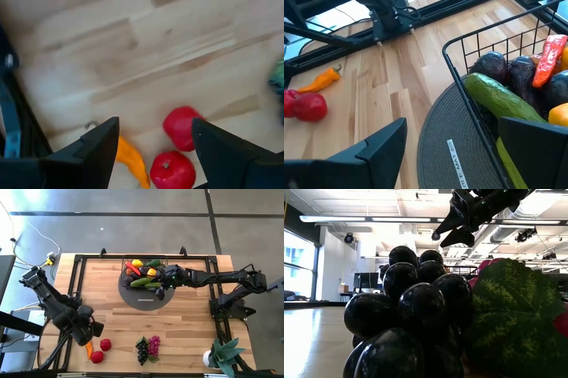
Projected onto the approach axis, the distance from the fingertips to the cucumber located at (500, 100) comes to 8.6 centimeters.
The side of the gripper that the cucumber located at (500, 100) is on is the right.
